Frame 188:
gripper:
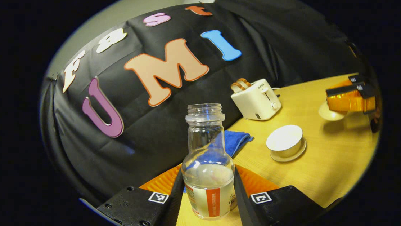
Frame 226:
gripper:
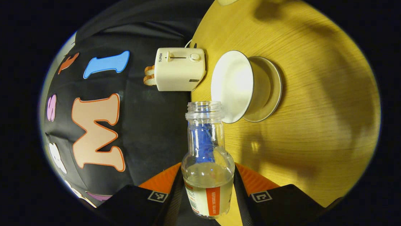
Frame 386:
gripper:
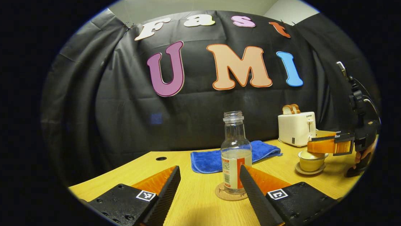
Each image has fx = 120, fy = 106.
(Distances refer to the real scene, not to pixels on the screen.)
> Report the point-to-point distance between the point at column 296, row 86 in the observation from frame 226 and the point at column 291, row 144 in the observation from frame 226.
8.3 cm
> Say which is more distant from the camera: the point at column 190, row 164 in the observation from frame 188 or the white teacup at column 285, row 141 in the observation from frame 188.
the white teacup at column 285, row 141 in the observation from frame 188
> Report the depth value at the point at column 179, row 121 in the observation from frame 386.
59.9 cm
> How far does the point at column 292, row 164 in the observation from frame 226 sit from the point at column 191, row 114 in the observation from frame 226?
14.3 cm
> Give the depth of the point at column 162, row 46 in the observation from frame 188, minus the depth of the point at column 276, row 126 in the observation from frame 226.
36.7 cm
